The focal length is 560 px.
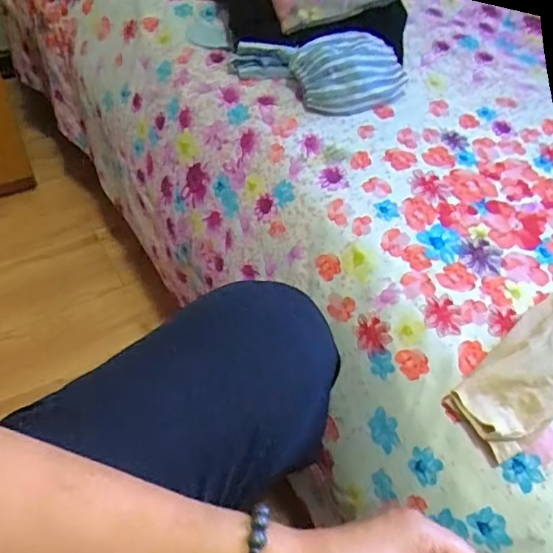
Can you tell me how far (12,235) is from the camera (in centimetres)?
114.8

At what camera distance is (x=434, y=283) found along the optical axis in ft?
1.620

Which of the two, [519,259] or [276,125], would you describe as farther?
[276,125]

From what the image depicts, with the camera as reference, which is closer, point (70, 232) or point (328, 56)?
point (328, 56)

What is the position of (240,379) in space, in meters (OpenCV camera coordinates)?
(-0.029, 0.082, 0.445)

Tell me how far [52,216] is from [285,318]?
2.736ft

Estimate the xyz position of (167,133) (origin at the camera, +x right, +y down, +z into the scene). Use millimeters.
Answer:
(-133, -174, 675)

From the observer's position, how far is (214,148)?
0.617 metres

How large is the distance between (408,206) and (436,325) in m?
0.127

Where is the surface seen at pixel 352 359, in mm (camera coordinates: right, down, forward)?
(69, 75, 505)

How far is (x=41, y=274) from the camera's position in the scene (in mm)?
1015

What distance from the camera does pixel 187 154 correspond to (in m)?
0.649

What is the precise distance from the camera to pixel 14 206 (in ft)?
3.675

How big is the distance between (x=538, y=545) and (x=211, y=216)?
17.24 inches

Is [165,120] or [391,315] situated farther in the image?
[165,120]

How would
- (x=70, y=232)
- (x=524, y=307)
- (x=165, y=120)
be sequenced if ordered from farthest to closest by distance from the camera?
(x=70, y=232)
(x=165, y=120)
(x=524, y=307)

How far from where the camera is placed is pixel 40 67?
113.3 centimetres

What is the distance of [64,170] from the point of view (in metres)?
1.189

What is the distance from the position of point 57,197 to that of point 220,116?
2.032 feet

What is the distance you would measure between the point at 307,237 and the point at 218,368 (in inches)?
6.75

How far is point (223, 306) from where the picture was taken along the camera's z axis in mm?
454

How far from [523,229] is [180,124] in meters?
0.397

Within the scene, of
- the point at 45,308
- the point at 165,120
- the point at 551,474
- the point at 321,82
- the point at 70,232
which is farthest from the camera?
the point at 70,232
